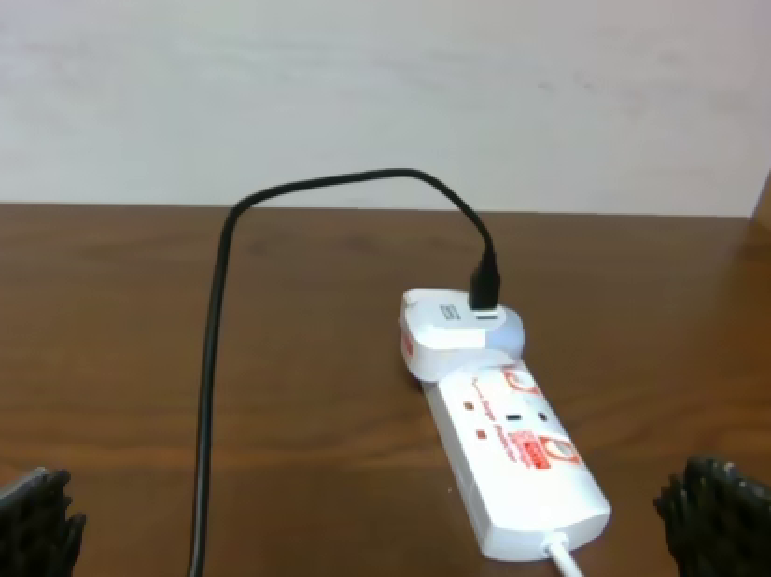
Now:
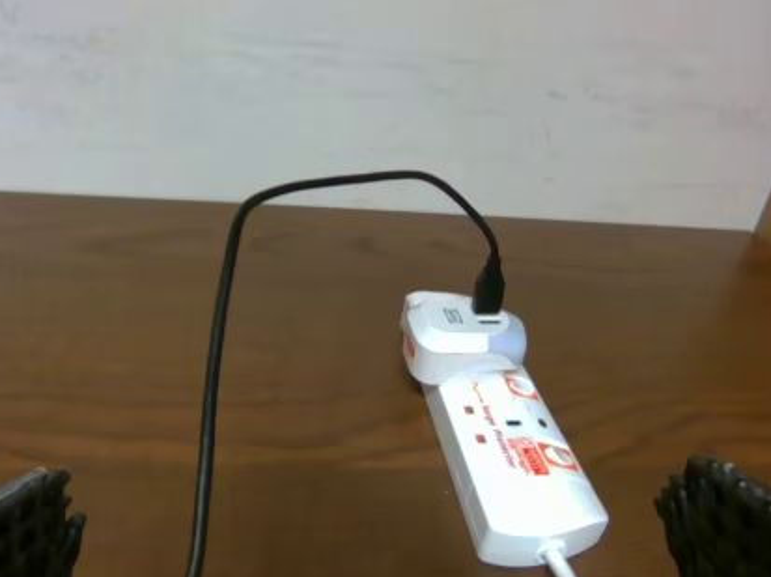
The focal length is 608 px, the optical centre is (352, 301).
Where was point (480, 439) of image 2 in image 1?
[481, 435]
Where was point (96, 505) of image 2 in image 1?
[97, 510]
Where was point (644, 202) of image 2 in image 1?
[641, 193]
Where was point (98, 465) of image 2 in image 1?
[99, 473]
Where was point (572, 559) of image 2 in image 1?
[575, 552]
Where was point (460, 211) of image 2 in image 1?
[453, 208]
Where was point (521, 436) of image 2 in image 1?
[522, 430]
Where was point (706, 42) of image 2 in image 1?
[697, 30]
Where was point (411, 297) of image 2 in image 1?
[408, 295]
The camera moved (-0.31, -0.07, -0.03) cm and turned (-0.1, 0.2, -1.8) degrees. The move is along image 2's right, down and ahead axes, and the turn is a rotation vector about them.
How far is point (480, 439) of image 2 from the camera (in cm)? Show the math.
Same point in image 1: (481, 435)
Lens distortion: small
Corrected for the turn = (481, 435) rotated by (0.1, -0.2, 1.8) degrees = (474, 438)
Disparity in x = 474 - 480 = -6 px, too small to triangulate
Depth ~ 31.6 cm
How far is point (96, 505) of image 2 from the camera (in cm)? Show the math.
Same point in image 1: (97, 510)
Lens distortion: small
Corrected for the turn = (97, 510) rotated by (0.1, -0.2, 1.8) degrees = (88, 501)
Disparity in x = 88 - 96 = -8 px, too small to triangulate
Depth ~ 28.9 cm
